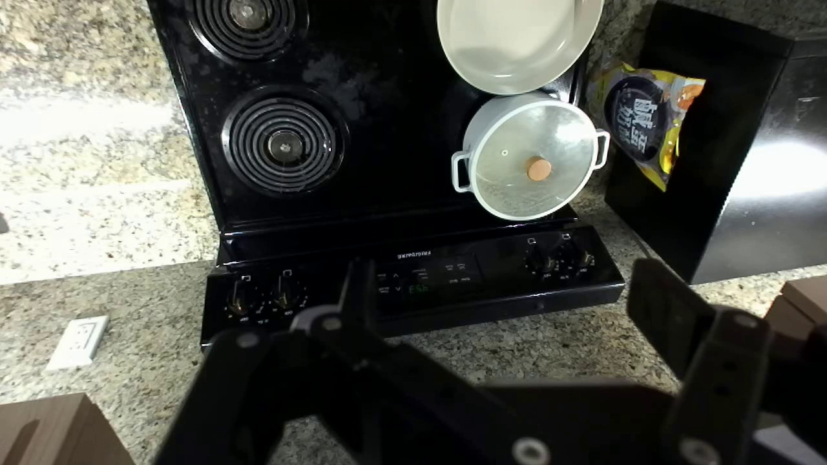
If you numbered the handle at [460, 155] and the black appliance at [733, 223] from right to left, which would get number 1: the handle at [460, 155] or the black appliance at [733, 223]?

the black appliance

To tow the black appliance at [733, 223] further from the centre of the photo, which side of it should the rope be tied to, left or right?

right

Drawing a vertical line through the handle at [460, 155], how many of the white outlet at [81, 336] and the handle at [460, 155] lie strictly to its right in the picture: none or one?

none

